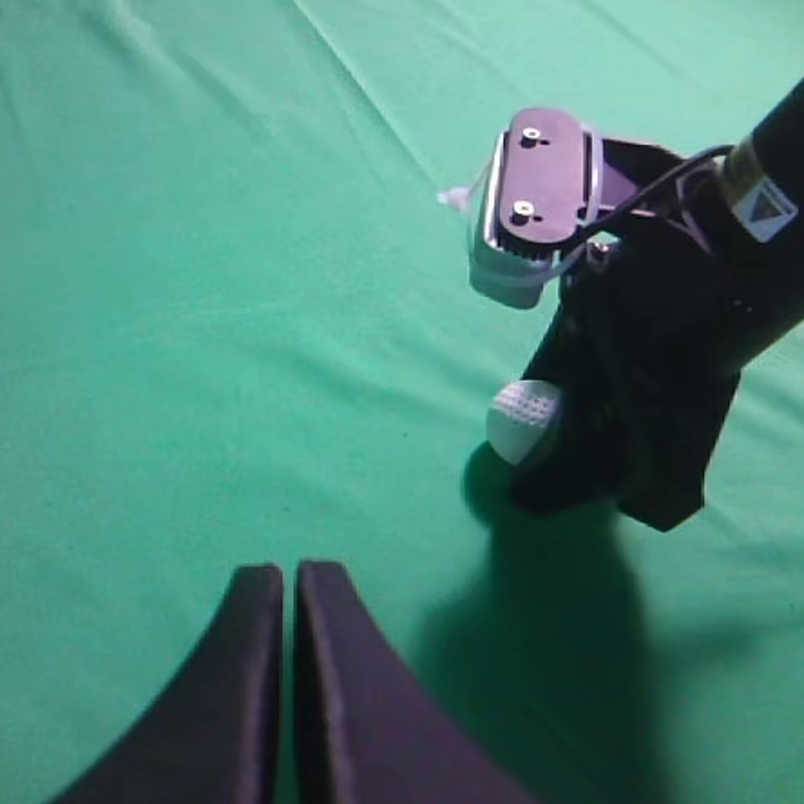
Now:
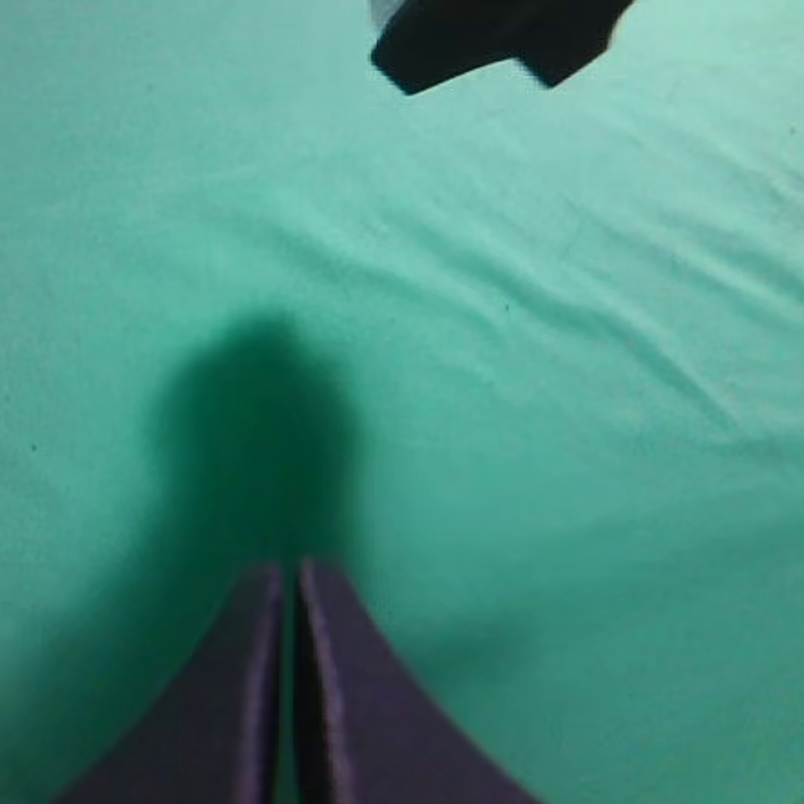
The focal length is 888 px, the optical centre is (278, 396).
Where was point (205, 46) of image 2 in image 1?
[235, 204]
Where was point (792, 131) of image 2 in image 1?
hidden
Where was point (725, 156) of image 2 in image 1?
hidden
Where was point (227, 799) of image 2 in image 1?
on the gripper
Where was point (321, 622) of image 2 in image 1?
on the gripper
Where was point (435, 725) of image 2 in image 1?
on the gripper
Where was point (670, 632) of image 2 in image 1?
[687, 730]
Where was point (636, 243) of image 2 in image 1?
hidden
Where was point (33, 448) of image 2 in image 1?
[70, 549]
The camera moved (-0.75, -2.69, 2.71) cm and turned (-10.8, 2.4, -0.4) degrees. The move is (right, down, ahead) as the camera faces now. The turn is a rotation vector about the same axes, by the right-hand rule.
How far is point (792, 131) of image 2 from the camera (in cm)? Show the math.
Match in image 1: hidden, so can't triangulate
Depth ≈ 46.4 cm
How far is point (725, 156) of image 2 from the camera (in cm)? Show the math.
Match in image 1: hidden, so can't triangulate
Depth ≈ 45.1 cm
